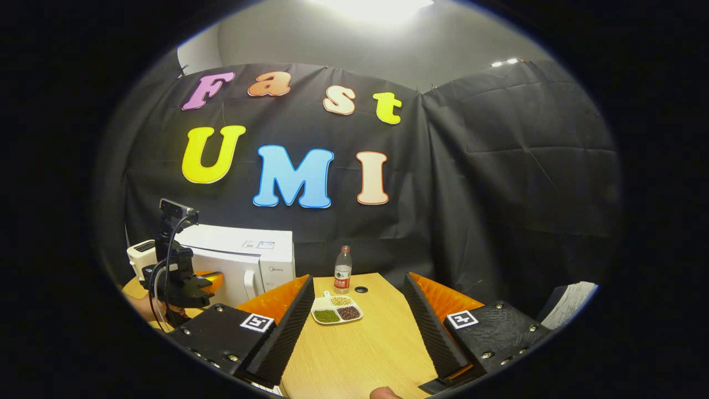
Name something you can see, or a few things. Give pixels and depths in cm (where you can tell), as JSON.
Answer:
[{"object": "plastic water bottle", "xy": [343, 270]}, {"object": "white divided dish", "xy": [336, 313], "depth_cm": 44.9}]

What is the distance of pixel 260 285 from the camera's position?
0.350m

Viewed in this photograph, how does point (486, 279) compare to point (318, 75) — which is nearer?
point (486, 279)

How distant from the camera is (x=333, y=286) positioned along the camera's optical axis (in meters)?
0.656

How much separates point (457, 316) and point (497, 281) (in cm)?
83.0

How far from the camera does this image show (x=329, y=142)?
0.806 meters

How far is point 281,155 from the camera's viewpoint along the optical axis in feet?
2.382

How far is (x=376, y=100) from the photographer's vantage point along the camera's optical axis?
903 millimetres

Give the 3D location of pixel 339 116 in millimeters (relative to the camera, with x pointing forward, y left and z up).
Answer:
(822, 90, 512)

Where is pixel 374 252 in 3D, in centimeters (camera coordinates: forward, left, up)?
(87.5, -9.0, -28.6)

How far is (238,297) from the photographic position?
0.324 meters

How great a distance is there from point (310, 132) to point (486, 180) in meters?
0.854

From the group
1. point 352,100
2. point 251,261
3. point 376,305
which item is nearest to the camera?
point 251,261

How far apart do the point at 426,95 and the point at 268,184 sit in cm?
116.4

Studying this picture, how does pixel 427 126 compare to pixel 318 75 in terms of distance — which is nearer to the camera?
pixel 318 75

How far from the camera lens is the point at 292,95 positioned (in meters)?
0.721

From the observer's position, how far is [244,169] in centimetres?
66.2

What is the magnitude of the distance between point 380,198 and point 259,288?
2.320ft
